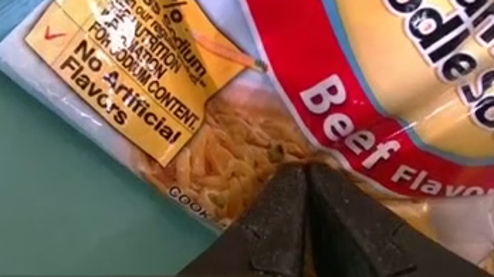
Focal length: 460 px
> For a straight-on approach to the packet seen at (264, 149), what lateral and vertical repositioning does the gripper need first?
Move 1.0 centimeters left and 1.2 centimeters up.
